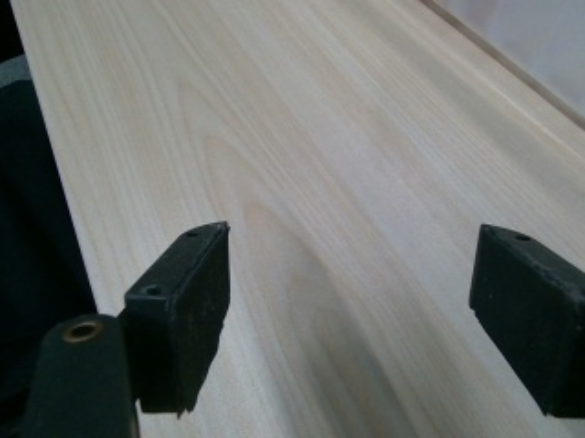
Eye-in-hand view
Quick one: depth of pixel (346, 159)?

~16.2 cm

Which of pixel (172, 177) and pixel (315, 267) is at the greater distance from the camera?

pixel (172, 177)

How much distance separates the camera from pixel (377, 221)?

~14.7 cm

